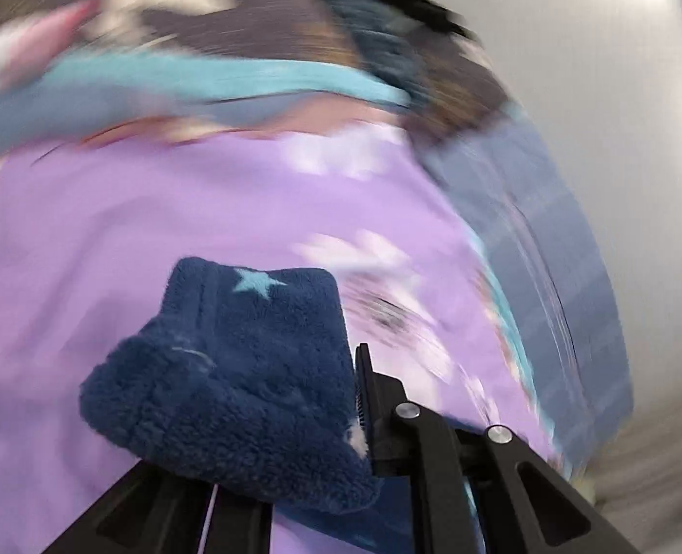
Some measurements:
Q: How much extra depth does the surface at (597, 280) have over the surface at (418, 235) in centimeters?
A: 33.6 centimeters
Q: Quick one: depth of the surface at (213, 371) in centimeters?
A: 6.3 centimeters
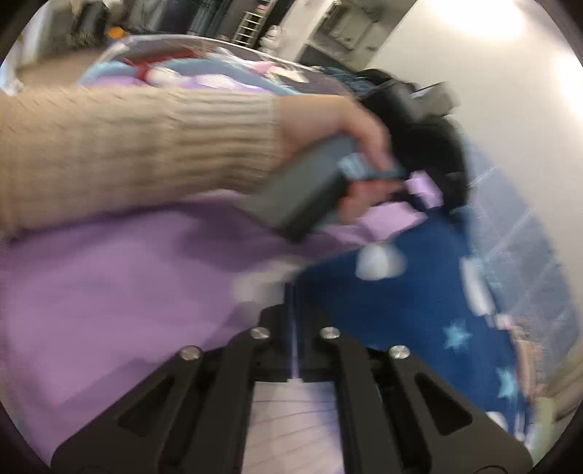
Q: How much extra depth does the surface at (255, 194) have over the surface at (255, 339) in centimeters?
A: 4.2 centimeters
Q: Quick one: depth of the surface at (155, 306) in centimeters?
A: 10.8 centimeters
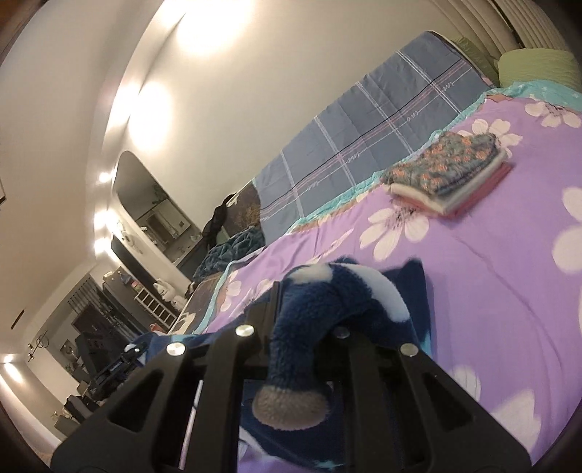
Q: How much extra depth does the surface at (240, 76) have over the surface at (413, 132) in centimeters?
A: 40.9 centimeters
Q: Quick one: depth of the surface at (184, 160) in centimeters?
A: 175.3 centimeters
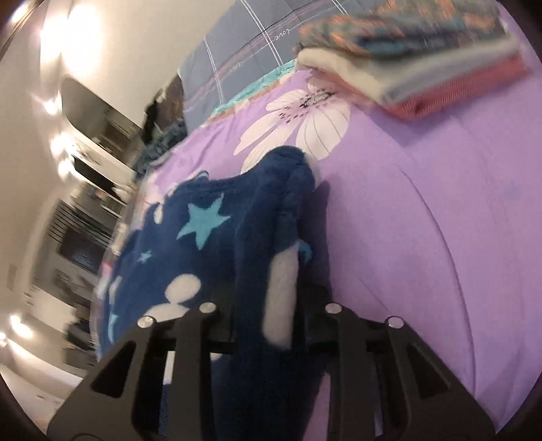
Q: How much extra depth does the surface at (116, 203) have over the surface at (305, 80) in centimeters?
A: 310.9 centimeters
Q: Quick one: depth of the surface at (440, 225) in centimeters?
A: 7.1 centimeters
